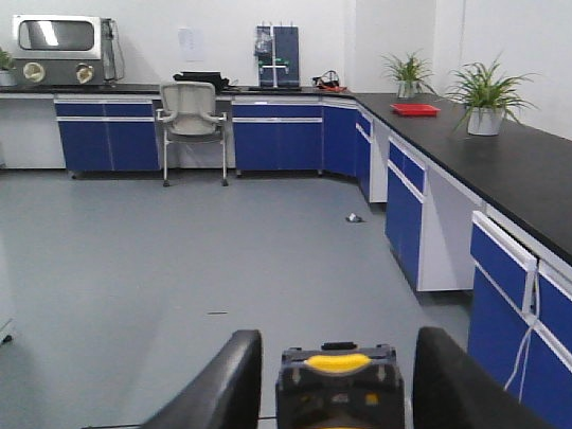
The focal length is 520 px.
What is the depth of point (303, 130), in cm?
470.0
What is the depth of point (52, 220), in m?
3.595
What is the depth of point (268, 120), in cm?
463.0
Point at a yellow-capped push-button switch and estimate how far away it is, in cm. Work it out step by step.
Location: (350, 362)
Edges: (307, 364), (369, 362)
Apparent size = √((369 - 307)² + (364 - 362)²) = 62 px
Actual size ≈ 1.3 cm
Distance = focal length × actual size / apparent size = 520 × 1.3 / 62 = 10.9 cm
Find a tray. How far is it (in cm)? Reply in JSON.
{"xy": [408, 110], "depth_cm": 320.6}
